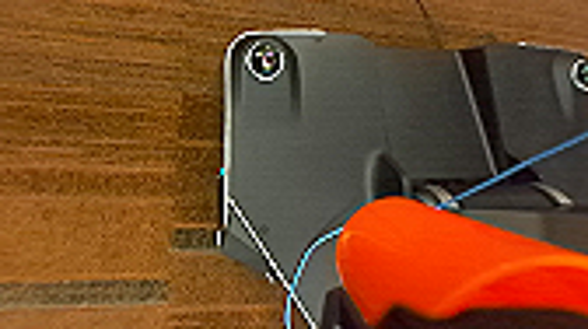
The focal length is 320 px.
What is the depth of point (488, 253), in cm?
10.4
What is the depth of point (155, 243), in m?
0.65
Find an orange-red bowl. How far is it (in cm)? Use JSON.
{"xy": [456, 264], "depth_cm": 10.5}
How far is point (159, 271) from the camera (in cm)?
65.4
